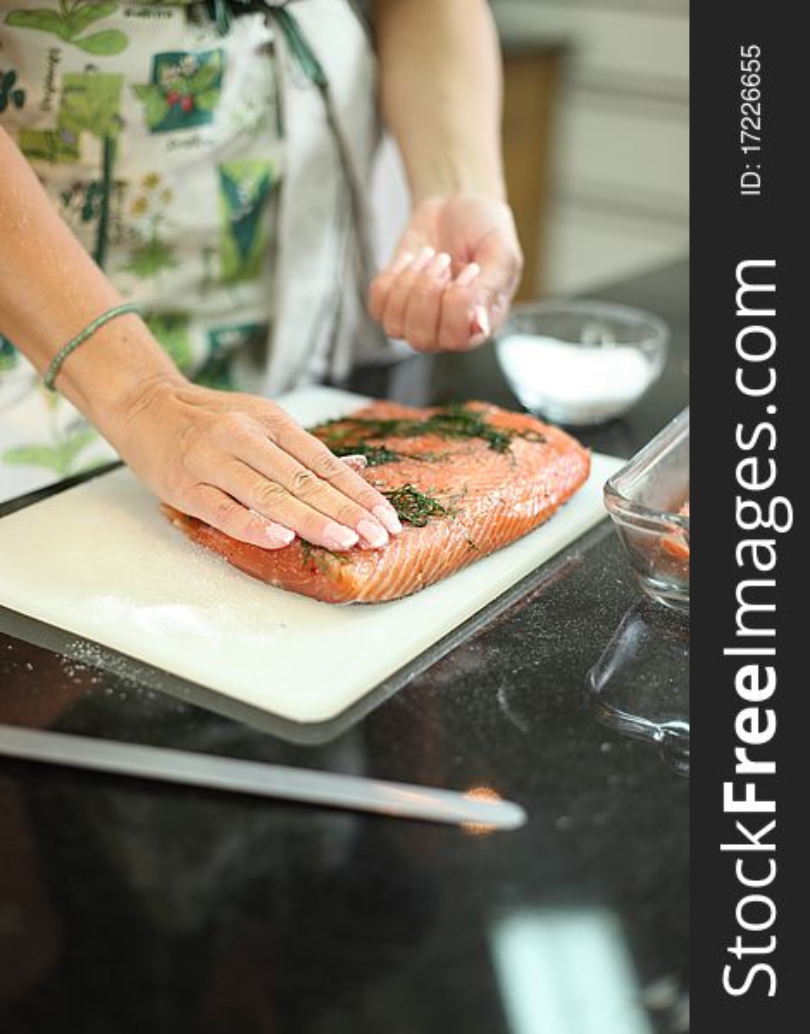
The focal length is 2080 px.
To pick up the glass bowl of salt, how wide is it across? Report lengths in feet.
0.4
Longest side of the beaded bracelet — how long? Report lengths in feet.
0.2
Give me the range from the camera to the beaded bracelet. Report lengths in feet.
4.0
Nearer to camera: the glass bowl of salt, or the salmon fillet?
salmon fillet
